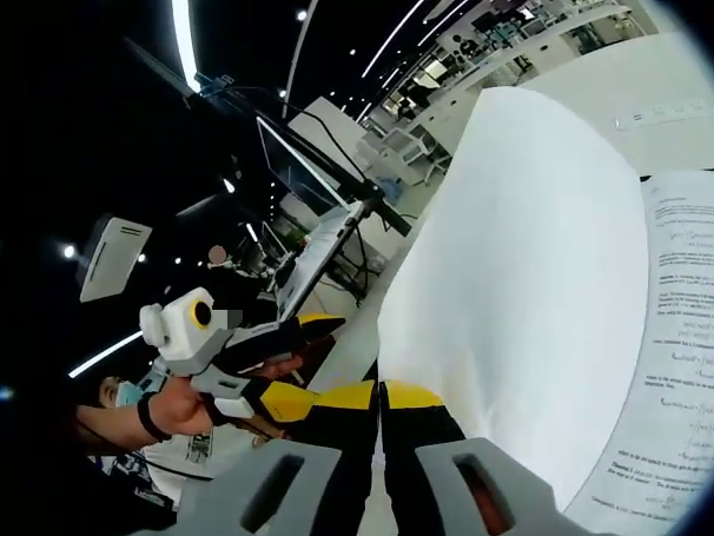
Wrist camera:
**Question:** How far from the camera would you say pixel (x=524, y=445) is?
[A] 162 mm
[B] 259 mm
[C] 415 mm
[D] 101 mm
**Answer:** [D] 101 mm

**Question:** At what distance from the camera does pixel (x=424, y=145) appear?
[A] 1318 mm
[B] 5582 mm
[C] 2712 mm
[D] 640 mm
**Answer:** [C] 2712 mm

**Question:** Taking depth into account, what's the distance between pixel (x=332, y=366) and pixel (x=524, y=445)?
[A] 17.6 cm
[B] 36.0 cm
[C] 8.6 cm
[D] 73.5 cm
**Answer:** [B] 36.0 cm

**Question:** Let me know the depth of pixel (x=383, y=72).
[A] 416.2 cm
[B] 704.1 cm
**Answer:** [A] 416.2 cm

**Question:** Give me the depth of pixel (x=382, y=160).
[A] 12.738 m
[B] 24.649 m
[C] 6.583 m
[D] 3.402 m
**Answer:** [D] 3.402 m

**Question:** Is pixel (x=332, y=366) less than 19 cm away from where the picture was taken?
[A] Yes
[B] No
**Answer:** [B] No

